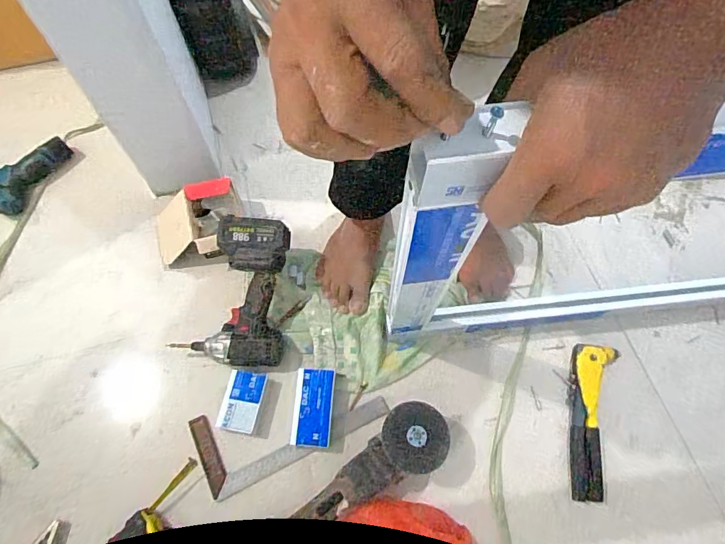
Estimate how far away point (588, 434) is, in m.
0.726
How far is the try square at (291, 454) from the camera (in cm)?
74.7
